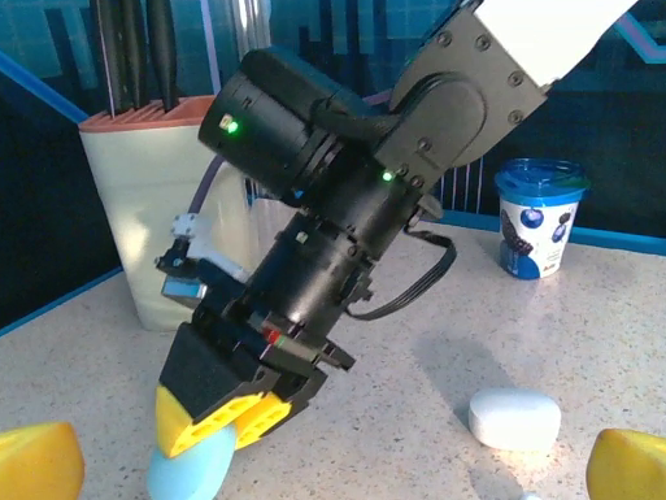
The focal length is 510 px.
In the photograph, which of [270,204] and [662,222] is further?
[270,204]

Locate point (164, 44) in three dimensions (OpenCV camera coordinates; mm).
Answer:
(-151, -183, 454)

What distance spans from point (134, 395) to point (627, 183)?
0.612 metres

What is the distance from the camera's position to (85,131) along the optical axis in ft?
1.345

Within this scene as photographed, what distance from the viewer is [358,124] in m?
0.251

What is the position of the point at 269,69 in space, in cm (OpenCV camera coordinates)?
(-3.3, -9.3, 26.4)

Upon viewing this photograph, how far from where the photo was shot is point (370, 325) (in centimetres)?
48.4

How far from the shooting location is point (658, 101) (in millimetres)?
588

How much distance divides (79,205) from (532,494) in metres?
0.566

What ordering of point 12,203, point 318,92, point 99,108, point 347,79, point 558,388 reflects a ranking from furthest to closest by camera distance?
point 347,79 → point 99,108 → point 12,203 → point 558,388 → point 318,92

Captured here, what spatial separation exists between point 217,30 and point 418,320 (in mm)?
539

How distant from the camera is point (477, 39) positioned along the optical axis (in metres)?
0.230

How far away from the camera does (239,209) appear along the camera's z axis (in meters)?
0.460

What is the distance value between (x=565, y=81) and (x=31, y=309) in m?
0.691

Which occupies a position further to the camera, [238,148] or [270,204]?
[270,204]

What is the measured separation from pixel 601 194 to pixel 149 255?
0.554 meters

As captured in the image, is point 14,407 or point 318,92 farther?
point 14,407

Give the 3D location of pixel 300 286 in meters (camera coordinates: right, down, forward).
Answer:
(-0.017, 0.019, 0.266)

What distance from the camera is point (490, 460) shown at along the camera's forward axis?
1.082 ft

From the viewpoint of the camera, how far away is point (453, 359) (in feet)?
1.414

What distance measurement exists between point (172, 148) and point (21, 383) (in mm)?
245

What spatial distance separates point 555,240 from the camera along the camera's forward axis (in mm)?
522

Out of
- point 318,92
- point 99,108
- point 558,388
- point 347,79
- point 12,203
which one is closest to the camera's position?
point 318,92
